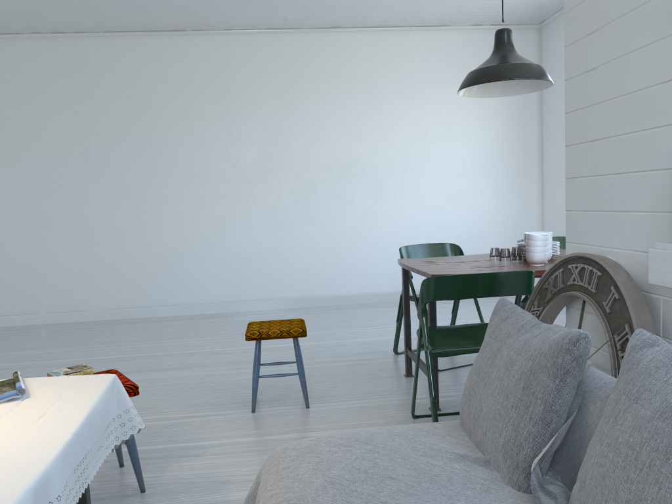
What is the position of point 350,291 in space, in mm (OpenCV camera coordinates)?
(203, 391, 7996)

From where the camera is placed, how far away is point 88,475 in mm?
1962

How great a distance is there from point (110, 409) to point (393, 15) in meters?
6.30

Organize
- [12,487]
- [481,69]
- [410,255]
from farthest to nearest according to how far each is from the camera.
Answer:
[410,255] > [481,69] > [12,487]

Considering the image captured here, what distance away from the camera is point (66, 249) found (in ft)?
24.8

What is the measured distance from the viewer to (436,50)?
7795 mm

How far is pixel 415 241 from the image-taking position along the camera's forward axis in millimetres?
8022

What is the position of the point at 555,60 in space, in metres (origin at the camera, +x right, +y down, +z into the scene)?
(2.85, -2.62, 7.54)

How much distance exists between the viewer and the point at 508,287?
3.14m

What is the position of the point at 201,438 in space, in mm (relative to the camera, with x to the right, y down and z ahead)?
(-828, 1077, 3572)

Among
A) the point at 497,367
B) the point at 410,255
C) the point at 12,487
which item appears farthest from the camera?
the point at 410,255

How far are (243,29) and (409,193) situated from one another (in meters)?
3.04

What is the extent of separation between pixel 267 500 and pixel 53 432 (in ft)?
2.37

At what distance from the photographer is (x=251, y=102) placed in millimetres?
7618

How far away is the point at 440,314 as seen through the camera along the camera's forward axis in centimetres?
705

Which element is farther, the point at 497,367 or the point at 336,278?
the point at 336,278

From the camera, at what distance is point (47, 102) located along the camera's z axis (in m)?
7.37

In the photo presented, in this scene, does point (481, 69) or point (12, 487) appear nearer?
point (12, 487)

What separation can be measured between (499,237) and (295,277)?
9.51ft

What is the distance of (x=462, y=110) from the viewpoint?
25.9 feet

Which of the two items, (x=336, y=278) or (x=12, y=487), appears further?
(x=336, y=278)

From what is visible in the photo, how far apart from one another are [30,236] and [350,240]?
416 cm

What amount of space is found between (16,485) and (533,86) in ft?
13.2
